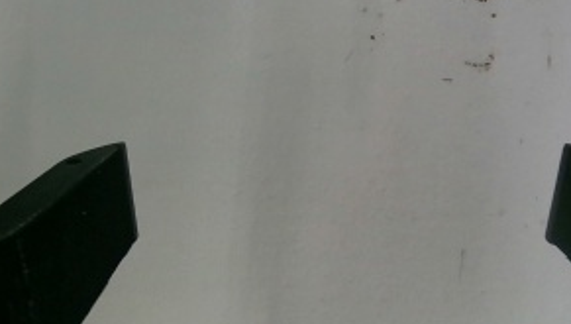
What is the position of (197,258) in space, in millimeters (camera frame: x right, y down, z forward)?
(-41, 45, 207)

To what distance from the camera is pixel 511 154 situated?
203 millimetres

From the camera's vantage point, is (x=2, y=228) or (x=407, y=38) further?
(x=407, y=38)

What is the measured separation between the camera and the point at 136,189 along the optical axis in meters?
0.202

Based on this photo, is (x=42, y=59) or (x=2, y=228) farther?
(x=42, y=59)

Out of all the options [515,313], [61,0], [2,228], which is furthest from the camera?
[515,313]

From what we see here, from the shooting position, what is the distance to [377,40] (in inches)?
7.69

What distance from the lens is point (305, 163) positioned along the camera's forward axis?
7.95 inches

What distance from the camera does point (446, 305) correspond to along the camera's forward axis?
21.2 centimetres

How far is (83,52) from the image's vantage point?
19.4cm

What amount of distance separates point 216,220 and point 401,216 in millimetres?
88

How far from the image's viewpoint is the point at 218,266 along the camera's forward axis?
8.17 inches

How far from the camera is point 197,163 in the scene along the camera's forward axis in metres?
0.201

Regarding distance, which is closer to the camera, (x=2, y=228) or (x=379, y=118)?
(x=2, y=228)

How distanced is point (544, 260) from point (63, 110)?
24.2 centimetres

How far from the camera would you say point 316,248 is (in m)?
0.207

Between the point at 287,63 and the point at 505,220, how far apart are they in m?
0.131

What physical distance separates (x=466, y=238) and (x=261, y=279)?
0.332 ft

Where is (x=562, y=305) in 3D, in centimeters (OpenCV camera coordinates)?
(13.9, 7.2, 21.3)

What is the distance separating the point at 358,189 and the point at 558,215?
0.113m

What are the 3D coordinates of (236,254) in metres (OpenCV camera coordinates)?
(-0.023, 0.043, 0.207)

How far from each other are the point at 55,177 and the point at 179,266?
13.7 cm

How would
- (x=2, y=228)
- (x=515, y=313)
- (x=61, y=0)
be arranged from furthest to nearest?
(x=515, y=313)
(x=61, y=0)
(x=2, y=228)
